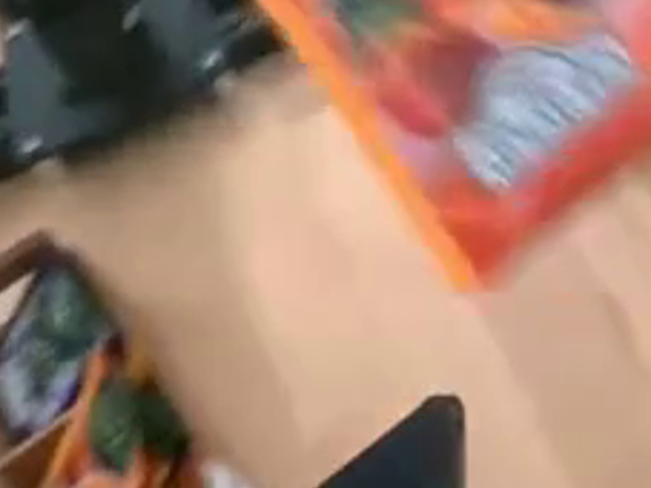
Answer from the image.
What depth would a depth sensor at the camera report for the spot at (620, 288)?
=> 38.7 cm.
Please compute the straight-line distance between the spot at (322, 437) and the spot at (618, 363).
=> 12.9 cm.
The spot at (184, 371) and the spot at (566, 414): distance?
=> 18.0 cm.
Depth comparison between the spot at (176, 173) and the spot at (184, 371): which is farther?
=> The spot at (176, 173).
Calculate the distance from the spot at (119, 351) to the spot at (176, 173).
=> 16.2 cm.
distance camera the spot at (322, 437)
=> 40.1 cm.
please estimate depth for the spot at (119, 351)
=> 38.8 cm.
